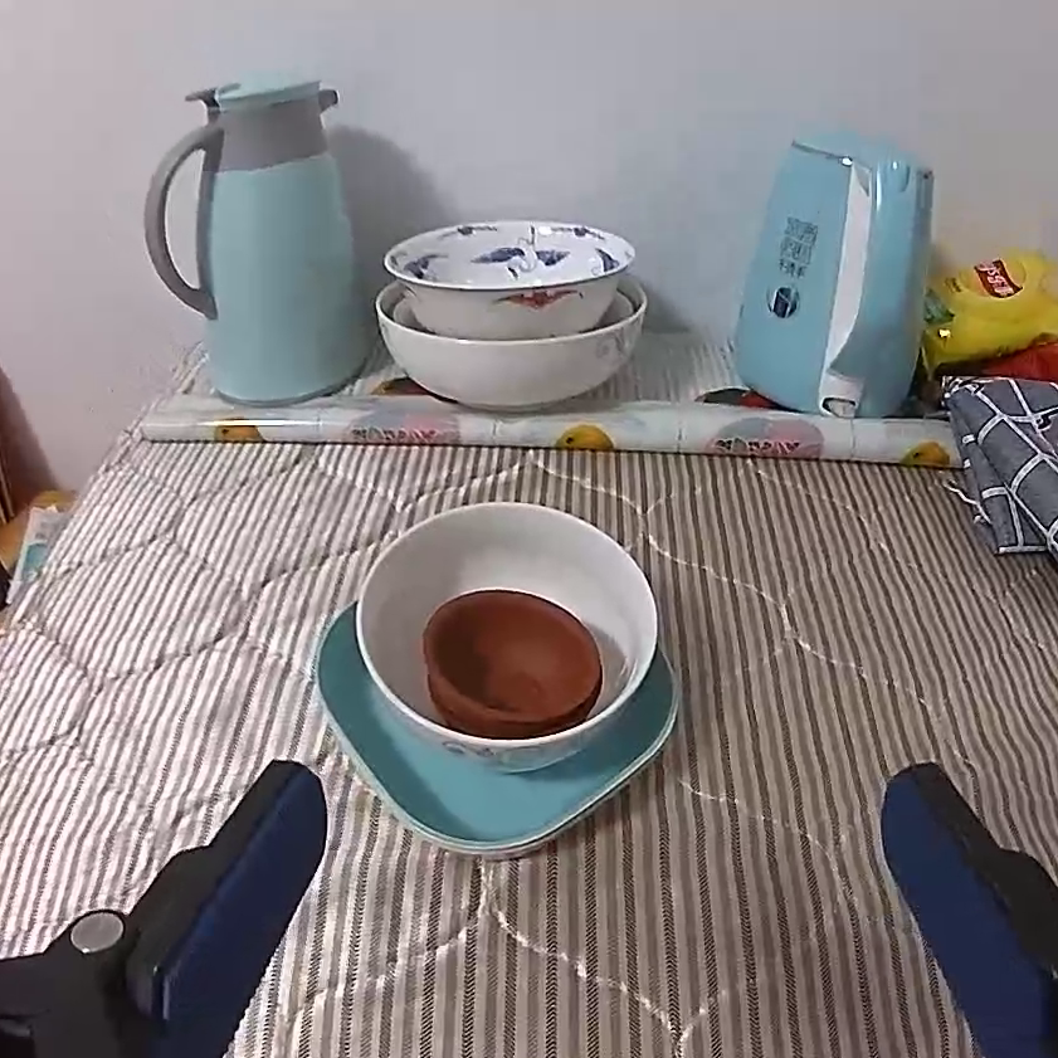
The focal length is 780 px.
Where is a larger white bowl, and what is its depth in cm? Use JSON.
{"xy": [511, 360], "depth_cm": 47.5}
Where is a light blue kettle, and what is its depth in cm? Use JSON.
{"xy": [837, 274], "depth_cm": 49.2}
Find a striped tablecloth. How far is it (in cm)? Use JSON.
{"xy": [741, 693], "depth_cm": 38.4}
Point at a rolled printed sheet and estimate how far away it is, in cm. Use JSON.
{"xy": [552, 429], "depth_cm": 51.1}
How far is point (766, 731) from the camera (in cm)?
36.9
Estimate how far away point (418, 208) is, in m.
0.59
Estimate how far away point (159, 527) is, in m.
0.45
